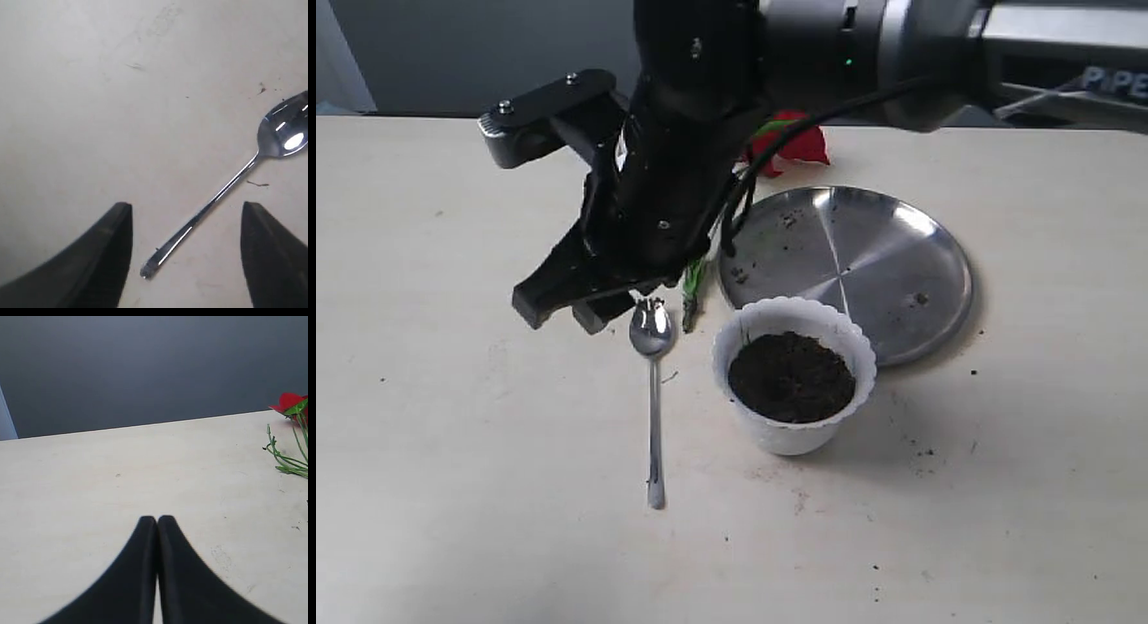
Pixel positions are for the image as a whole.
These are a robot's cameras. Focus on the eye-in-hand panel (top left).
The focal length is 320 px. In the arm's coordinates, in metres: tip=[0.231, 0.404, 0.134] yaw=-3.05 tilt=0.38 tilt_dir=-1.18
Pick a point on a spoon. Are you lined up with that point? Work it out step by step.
Spoon: pixel (242, 173)
Where the gripper would land: (206, 181)
Offset right in the picture ≈ 0.030 m
Offset up in the picture ≈ 0.007 m
Picture right, in the arm's axes = (cos(yaw), sin(yaw)) = (cos(-3.05), sin(-3.05)) = (-0.996, -0.091)
Picture up, in the arm's axes = (-sin(yaw), cos(yaw)) = (0.091, -0.996)
Move = offset right × picture right + offset up × picture up = 0.030 × (-0.996, -0.091) + 0.007 × (0.091, -0.996) = (-0.029, -0.010) m
New position = tip + move = (0.231, 0.404) + (-0.029, -0.010) = (0.202, 0.394) m
Length of the move = √((-0.029)² + (-0.010)²) = 0.031 m
Lined up (within 0.02 m)? 0.031 ≥ 0.02, so no
